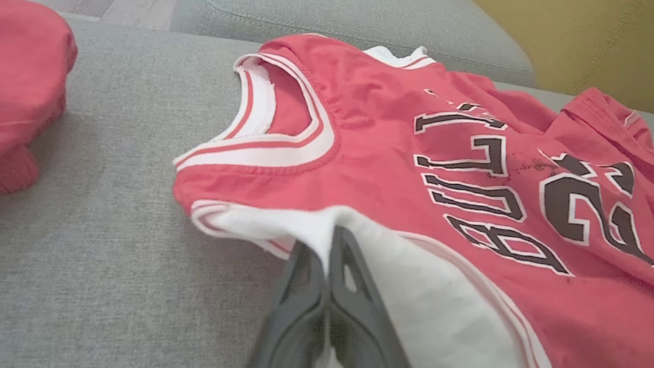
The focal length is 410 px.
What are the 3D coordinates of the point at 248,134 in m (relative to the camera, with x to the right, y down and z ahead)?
(-0.044, -0.028, 0.234)

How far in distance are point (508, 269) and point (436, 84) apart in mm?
164

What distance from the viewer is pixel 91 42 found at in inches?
11.53

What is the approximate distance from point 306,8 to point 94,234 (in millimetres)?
460

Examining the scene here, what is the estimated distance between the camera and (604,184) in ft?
0.747

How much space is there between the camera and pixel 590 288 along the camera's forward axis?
0.629ft

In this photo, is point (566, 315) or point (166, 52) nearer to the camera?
point (566, 315)

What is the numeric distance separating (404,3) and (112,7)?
0.960 meters

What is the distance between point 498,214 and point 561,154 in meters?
0.056

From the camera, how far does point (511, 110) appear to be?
0.313 m

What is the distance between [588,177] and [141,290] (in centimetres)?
23.5

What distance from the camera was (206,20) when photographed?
20.51 inches

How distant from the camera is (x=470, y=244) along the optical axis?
201 millimetres

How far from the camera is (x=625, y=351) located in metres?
0.164

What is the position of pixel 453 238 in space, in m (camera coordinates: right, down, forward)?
(0.062, 0.027, 0.200)

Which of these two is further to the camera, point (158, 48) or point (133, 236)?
point (158, 48)

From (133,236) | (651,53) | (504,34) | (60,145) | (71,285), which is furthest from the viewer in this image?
(504,34)

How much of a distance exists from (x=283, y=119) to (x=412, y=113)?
0.288ft

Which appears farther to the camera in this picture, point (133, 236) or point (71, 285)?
point (133, 236)

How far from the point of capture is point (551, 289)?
184 mm

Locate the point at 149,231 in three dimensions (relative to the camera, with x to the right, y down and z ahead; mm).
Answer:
(-77, 21, 176)

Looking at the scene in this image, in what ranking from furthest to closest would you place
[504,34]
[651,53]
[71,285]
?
1. [504,34]
2. [651,53]
3. [71,285]

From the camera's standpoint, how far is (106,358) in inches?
5.31
